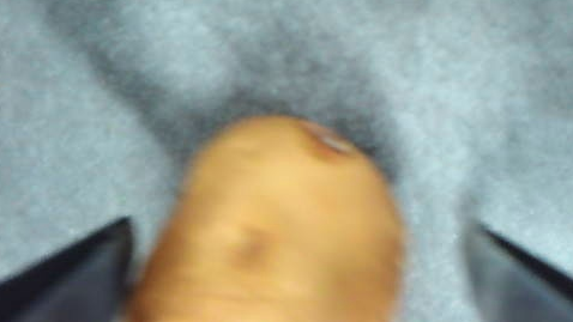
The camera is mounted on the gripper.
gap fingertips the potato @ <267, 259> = 30 millimeters
